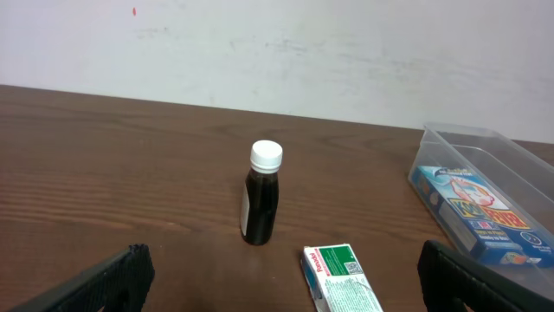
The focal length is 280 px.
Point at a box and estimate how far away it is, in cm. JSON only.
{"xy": [341, 290], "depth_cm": 24.2}
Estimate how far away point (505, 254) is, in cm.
31.2
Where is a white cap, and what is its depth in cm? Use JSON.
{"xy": [266, 155], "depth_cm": 25.9}
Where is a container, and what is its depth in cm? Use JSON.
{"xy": [470, 148], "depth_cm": 44.1}
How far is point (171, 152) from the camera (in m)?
0.443
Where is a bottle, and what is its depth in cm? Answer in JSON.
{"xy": [260, 196], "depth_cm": 27.7}
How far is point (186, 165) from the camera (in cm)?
41.9
